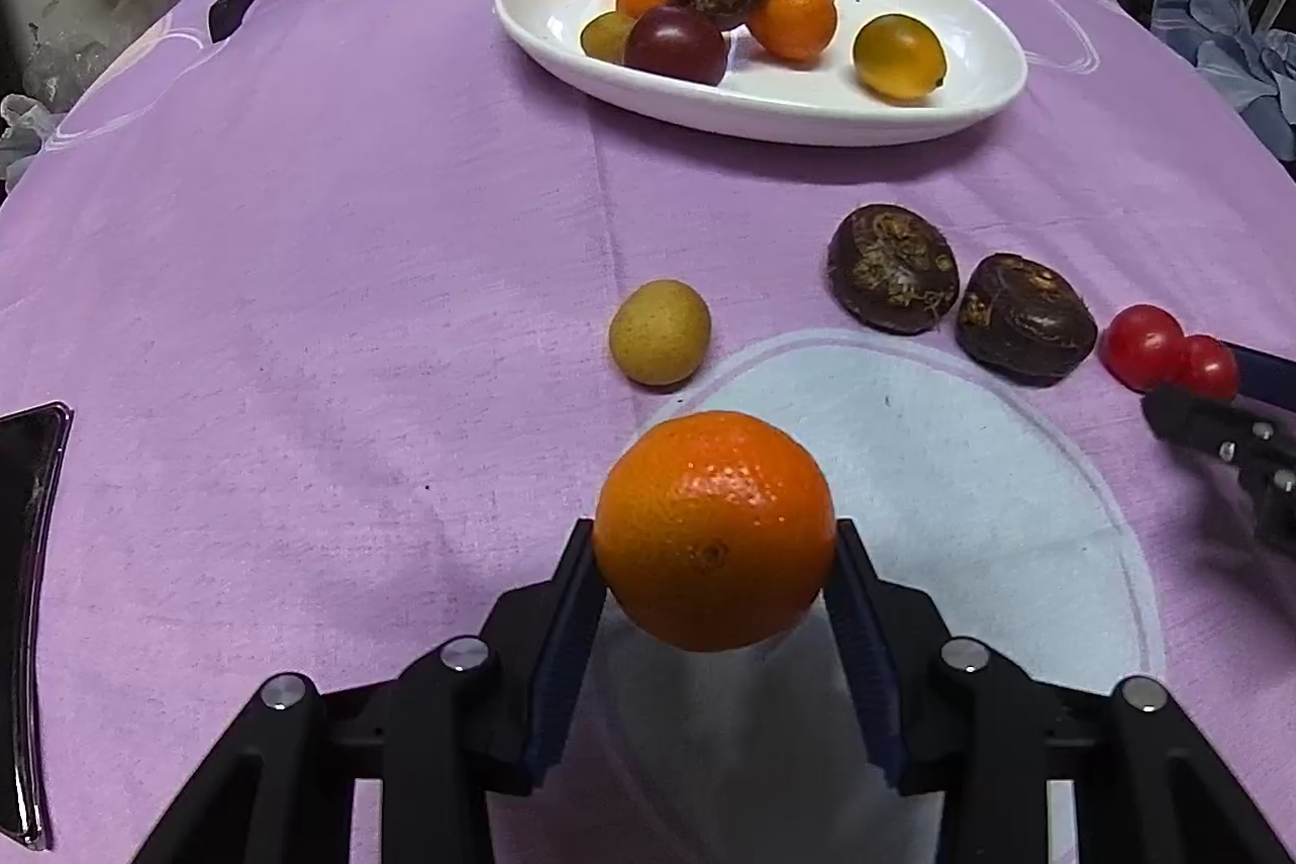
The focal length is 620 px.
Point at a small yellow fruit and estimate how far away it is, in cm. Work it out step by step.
Location: (662, 323)
Edge pixels: (631, 379), (691, 288)
Size in the image = sqrt((691 - 631)^2 + (379 - 288)^2) = 109 px
Actual size ≈ 2.8 cm
Distance from the camera = focal length * actual size / size in the image = 620 * 2.8 / 109 = 15.9 cm
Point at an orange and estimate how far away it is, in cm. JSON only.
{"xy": [712, 533], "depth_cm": 9.6}
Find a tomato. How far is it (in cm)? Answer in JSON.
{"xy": [1144, 346], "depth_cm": 16.7}
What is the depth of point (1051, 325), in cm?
16.4
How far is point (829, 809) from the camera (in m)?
0.110
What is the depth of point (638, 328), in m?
0.152
